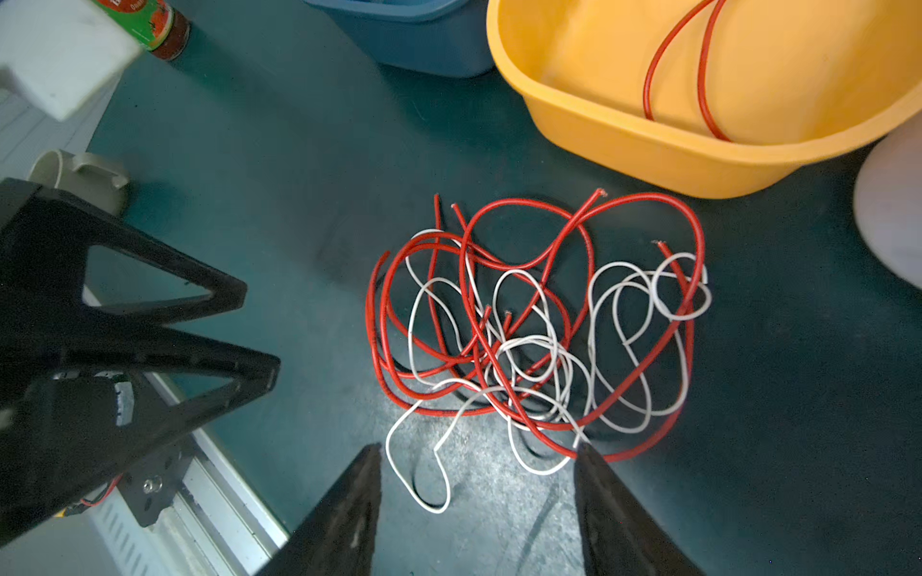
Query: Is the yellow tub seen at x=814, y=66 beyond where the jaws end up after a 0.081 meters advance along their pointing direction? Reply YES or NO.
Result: YES.
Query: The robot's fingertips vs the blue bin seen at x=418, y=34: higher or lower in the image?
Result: The robot's fingertips are lower in the image.
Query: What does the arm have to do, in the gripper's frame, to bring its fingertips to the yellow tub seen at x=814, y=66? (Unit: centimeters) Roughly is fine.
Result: You'd move 17 centimeters to the right, 11 centimeters up and 13 centimeters forward.
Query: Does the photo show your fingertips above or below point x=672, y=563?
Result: In the photo, the fingertips are above point x=672, y=563.
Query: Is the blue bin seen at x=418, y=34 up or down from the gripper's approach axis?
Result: In gripper coordinates, the vertical direction toward the blue bin seen at x=418, y=34 is up.
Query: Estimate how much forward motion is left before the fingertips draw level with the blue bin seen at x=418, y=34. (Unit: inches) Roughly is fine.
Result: 7 inches in the pointing direction.
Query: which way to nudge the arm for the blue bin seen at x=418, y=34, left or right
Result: Easy: left.
